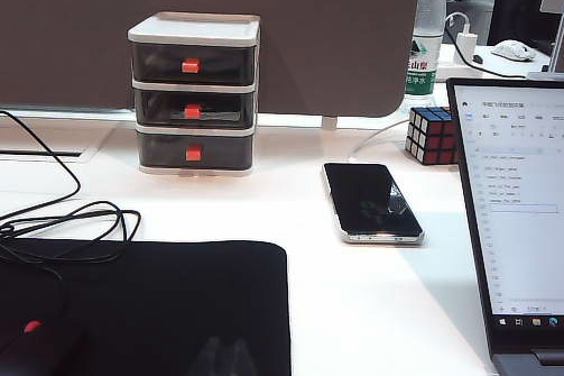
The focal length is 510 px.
**Question:** If the next step is grabbing the laptop at (x=542, y=143), which way, left or right in the camera image, should the gripper head?
**Answer:** right

**Question:** Viewed upside down, would the phone at (x=372, y=210) look lower in the photo than the laptop at (x=542, y=143)?
**Answer:** no

**Question:** If this photo were printed on thin paper and viewed through the back against a light, would the laptop at (x=542, y=143) appear to the left or right of the phone at (x=372, y=210)?
**Answer:** left

**Question:** If the phone at (x=372, y=210) were pushed a little toward the left edge of the frame, would it get farther from the centre?
**Answer:** no

